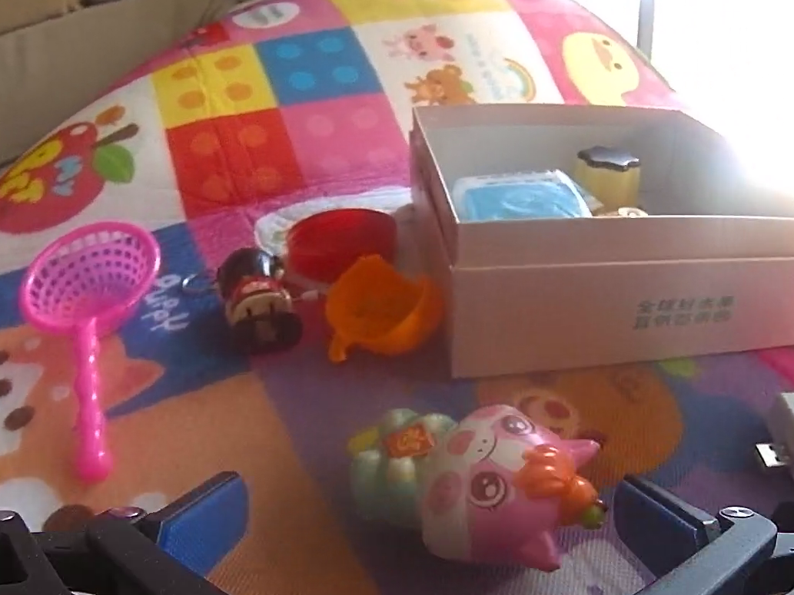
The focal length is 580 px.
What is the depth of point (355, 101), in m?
0.482
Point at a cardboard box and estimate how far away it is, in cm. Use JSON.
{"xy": [727, 266], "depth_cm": 21.7}
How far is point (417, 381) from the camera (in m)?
0.238
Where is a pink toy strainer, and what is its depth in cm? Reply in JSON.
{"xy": [87, 283], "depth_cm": 29.1}
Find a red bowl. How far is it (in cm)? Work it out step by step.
Position in the image: (326, 241)
Endpoints: (286, 250), (396, 240)
Apparent size = √((396 - 286)² + (250 - 240)²) = 110 px
Actual size ≈ 6.3 cm
Depth = focal length × actual size / apparent size = 580 × 6.3 / 110 = 33.2 cm
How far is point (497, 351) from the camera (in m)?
0.230
